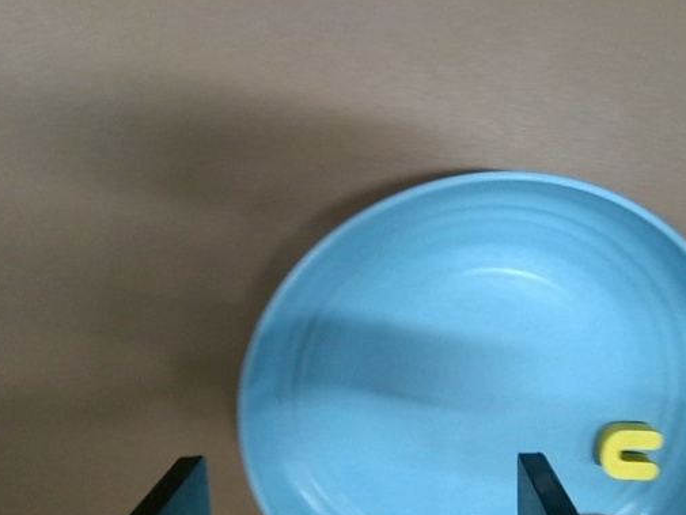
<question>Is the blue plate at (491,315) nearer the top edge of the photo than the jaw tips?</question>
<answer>yes</answer>
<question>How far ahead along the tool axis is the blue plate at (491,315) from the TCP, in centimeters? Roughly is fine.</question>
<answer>5 cm</answer>
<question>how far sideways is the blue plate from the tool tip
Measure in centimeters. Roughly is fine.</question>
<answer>5 cm to the right</answer>
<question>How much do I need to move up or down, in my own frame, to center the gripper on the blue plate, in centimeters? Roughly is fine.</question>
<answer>4 cm up</answer>
